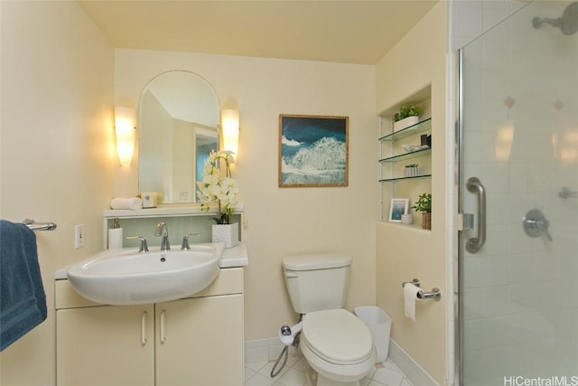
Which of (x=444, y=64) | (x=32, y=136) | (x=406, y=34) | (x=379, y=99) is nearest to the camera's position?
(x=32, y=136)

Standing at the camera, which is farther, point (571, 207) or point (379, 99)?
point (379, 99)

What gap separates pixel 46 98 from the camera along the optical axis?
3.63 ft

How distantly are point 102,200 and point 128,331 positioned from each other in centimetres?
78

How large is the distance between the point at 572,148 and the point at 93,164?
2.24m

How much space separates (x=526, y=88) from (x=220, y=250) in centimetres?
163

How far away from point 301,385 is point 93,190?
1626 millimetres

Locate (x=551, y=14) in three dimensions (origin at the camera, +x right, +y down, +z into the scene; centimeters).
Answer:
(109, -74, 112)

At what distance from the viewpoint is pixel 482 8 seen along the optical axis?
53.1 inches

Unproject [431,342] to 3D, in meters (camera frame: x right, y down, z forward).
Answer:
(0.76, 0.80, 1.45)

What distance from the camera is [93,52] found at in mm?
1472

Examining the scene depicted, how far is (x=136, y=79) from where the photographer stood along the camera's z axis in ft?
5.73

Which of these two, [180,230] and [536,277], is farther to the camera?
[180,230]

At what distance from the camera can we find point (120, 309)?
119 cm

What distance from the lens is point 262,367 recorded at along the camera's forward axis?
1793 mm

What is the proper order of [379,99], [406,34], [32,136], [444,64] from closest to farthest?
1. [32,136]
2. [444,64]
3. [406,34]
4. [379,99]

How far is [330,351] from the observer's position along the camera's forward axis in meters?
1.28

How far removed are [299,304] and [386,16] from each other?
1.75m

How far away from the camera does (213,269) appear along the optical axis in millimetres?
1164

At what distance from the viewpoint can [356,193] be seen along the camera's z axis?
2.01 metres

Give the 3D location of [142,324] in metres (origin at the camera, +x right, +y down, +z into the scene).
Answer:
(-0.65, 0.58, 1.20)

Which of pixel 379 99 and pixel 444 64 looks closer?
pixel 444 64

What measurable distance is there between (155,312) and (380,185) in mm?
1648
